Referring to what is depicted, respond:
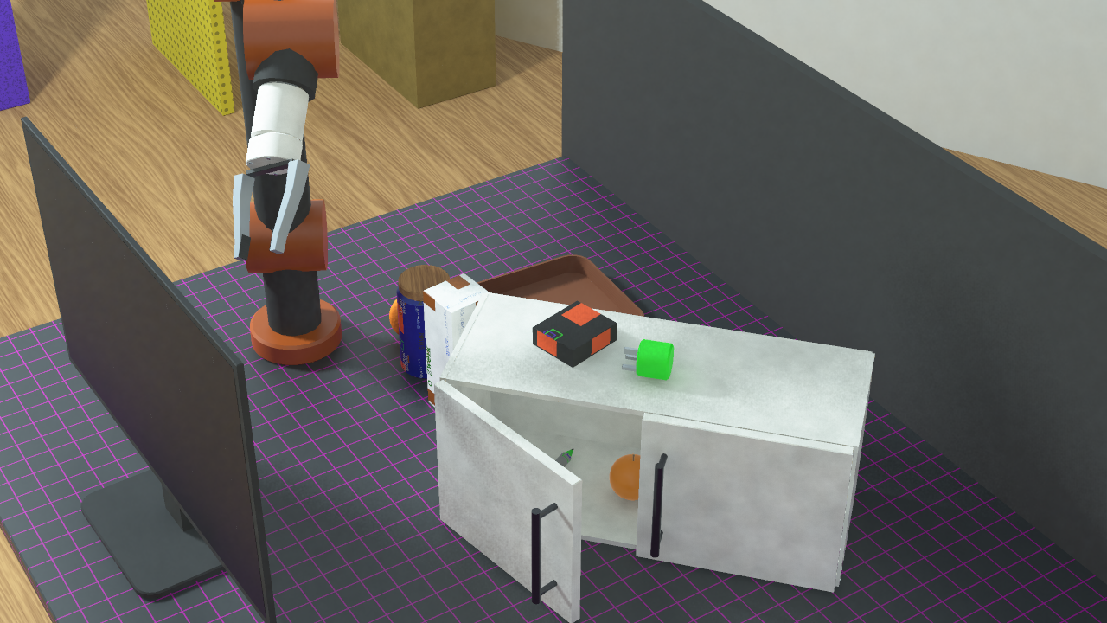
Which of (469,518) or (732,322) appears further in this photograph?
(732,322)

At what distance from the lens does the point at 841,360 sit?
2102 mm

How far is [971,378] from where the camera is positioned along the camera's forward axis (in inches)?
86.62

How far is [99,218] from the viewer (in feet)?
6.432

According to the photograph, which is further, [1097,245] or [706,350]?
[706,350]

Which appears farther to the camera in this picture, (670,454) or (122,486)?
(122,486)

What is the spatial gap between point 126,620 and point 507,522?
1.546ft

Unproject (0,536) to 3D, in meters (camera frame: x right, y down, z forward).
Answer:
(-1.139, 0.464, 3.511)

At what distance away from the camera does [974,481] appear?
7.407ft

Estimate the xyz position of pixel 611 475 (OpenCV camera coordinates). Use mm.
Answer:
(75, 211, 2196)

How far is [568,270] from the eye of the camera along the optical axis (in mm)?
2644

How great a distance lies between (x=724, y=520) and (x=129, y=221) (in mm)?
2804

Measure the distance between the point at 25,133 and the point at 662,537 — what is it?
936 mm

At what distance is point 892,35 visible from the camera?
471.6 centimetres

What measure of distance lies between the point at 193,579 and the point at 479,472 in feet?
1.241

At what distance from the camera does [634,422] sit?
227.4 cm

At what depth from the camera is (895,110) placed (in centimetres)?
483.3
